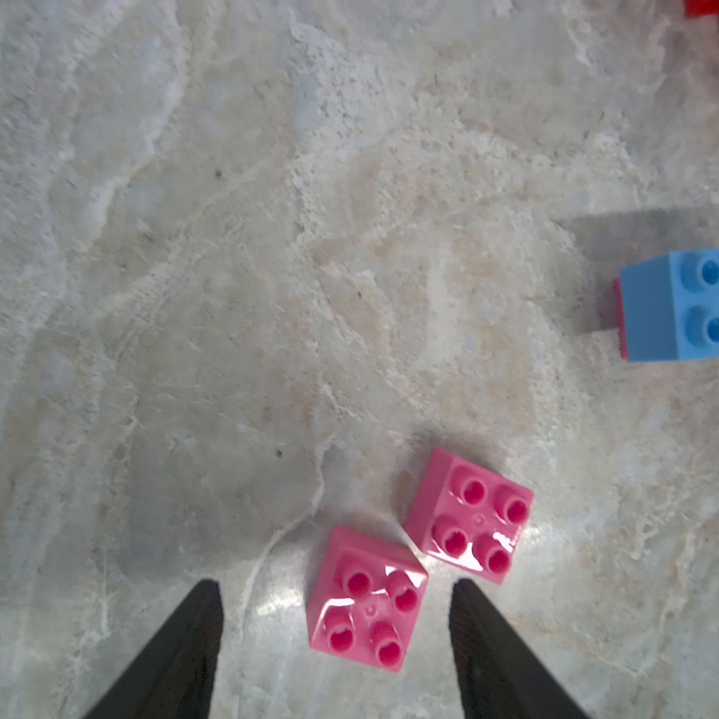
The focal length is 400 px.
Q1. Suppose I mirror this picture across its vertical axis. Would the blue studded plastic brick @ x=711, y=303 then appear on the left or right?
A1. Left.

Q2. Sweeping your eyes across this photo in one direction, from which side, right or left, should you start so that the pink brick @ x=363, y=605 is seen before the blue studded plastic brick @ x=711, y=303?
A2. Left.

